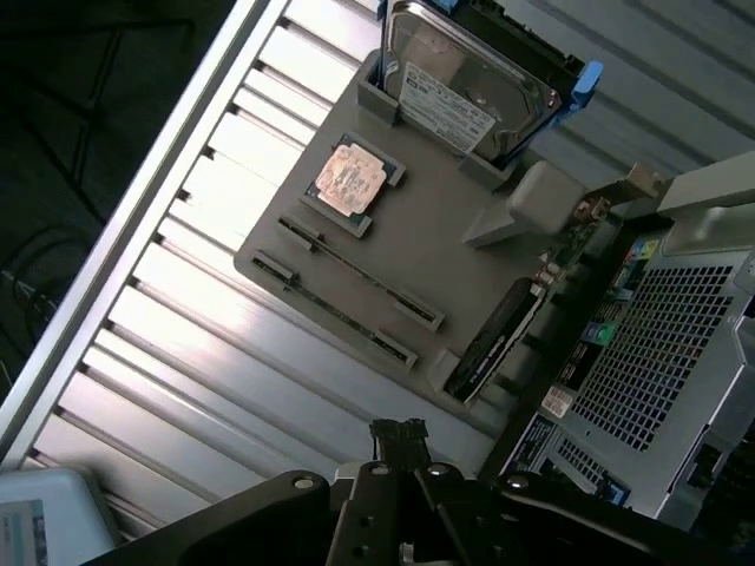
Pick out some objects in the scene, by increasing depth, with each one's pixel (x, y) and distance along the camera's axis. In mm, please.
- silver desktop computer case: [664, 405], 236 mm
- light blue plastic device: [78, 525], 336 mm
- computer processor chip: [350, 179], 347 mm
- gray plastic tray: [412, 242], 362 mm

